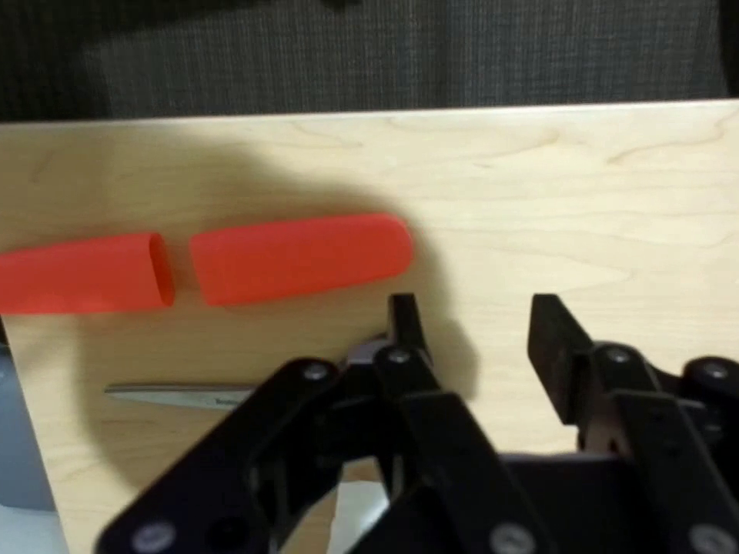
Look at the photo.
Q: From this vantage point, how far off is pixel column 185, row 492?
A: 9 centimeters
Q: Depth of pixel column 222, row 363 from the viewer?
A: 34 centimeters
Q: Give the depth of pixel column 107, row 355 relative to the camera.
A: 35 centimeters
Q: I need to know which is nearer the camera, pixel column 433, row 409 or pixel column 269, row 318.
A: pixel column 433, row 409
